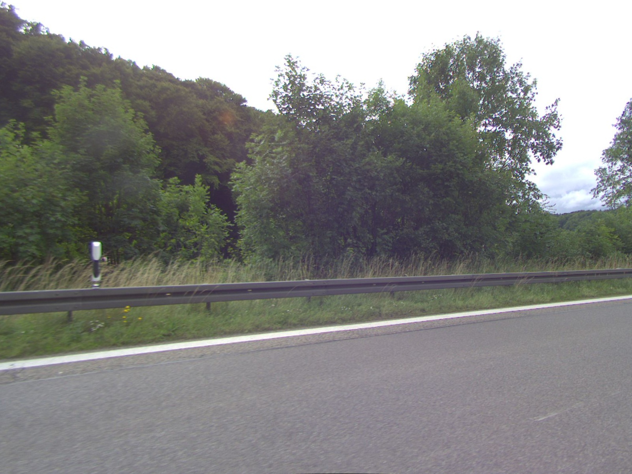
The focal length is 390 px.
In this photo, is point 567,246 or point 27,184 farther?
point 567,246

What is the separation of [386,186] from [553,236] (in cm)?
949

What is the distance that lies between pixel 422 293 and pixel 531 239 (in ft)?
30.5

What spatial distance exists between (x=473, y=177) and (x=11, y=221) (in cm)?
1320

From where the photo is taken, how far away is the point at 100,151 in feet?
41.2

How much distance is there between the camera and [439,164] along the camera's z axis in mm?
11519

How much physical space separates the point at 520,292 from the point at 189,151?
52.6 meters

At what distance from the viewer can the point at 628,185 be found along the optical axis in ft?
149

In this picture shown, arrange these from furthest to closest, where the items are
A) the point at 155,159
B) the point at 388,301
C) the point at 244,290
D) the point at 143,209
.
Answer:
the point at 155,159 → the point at 143,209 → the point at 388,301 → the point at 244,290

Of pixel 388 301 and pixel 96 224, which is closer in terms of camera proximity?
pixel 388 301

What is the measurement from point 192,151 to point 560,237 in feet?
173

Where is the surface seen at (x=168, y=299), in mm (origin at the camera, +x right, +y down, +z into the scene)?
(-2331, 962, 6380)

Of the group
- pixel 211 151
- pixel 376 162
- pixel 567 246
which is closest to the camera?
pixel 376 162

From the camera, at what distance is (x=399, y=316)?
292 inches

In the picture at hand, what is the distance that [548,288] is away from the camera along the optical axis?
10418 millimetres

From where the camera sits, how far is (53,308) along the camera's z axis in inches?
226

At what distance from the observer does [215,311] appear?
6.98 m

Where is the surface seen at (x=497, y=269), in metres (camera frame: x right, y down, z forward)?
(5.31, 0.92, 10.98)

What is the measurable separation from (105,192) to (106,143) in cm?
145

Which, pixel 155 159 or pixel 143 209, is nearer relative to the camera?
pixel 143 209

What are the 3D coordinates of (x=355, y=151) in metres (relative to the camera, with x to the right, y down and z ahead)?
(1.13, -2.33, 10.96)

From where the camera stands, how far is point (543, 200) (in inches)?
674

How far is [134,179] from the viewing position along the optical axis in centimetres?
1257
